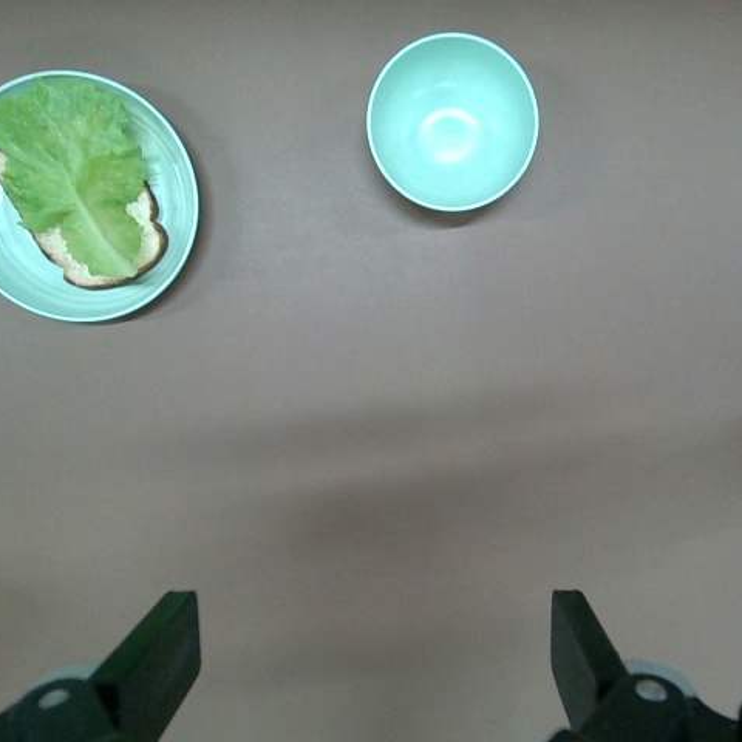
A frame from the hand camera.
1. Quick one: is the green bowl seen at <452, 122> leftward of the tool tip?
No
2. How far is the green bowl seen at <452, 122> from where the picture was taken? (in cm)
Roughly 50.8 cm
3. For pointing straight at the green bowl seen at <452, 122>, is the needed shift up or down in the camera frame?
Up
